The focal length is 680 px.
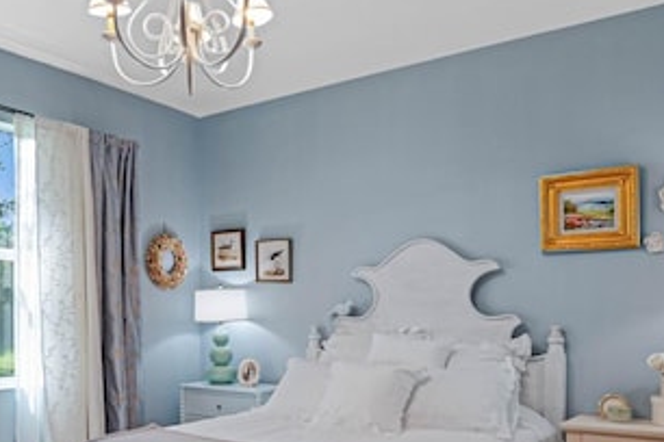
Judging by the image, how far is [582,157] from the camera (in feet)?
12.5

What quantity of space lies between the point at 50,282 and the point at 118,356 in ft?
2.09

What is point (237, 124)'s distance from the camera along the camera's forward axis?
498 cm

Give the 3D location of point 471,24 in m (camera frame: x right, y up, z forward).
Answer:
(0.69, 1.01, 3.81)

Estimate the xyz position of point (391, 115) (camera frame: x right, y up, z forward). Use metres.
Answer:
(0.34, 0.63, 4.37)

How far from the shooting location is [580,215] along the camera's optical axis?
12.3 feet

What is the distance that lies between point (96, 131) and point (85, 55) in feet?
1.64

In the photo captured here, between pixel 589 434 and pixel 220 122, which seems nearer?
pixel 589 434

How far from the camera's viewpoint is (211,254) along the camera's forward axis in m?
4.98

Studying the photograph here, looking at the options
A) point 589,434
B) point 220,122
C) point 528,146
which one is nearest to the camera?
point 589,434

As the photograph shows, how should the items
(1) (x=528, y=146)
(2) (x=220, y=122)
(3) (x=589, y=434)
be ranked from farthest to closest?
(2) (x=220, y=122)
(1) (x=528, y=146)
(3) (x=589, y=434)

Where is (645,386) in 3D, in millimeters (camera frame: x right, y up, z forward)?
(1475, -812, 3521)

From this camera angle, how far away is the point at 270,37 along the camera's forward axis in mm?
3793

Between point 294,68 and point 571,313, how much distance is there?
82.7 inches

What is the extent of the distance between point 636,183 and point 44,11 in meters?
3.02

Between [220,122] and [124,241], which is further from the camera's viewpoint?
[220,122]

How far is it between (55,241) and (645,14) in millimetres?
3260

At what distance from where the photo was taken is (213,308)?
14.9 ft

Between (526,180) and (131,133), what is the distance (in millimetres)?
2458

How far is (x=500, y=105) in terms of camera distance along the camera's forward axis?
4.04 meters

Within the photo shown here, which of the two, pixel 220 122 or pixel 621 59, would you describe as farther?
pixel 220 122

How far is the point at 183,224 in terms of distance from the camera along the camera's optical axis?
4.88 metres

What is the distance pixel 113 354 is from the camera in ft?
12.9
